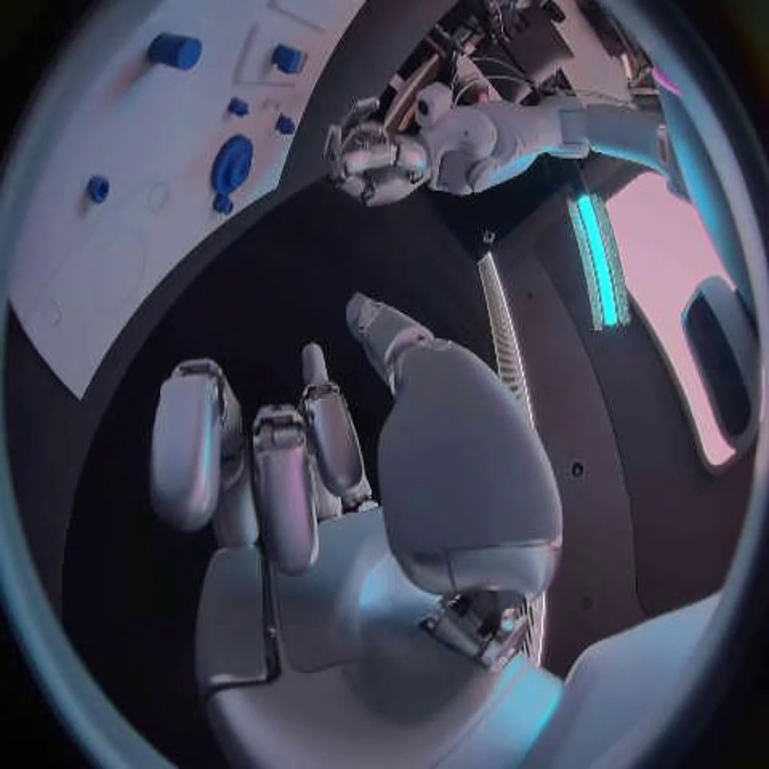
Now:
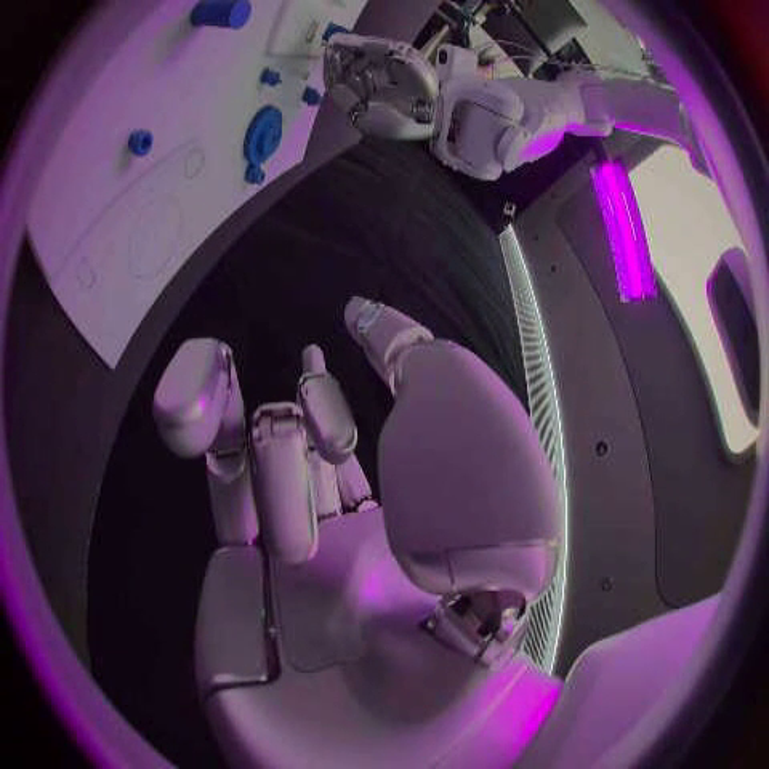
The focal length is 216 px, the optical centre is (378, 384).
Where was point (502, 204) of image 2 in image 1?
[480, 232]
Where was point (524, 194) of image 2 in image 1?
[503, 223]
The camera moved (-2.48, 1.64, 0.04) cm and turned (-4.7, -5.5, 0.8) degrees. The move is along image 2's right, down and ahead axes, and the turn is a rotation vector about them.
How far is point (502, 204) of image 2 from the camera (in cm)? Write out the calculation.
Match in image 1: (480, 232)
Lens distortion: too large to triangulate
Depth by eye ~ 222.9 cm
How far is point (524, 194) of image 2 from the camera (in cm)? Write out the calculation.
Match in image 1: (503, 223)
Lens distortion: too large to triangulate
Depth by eye ~ 203.6 cm
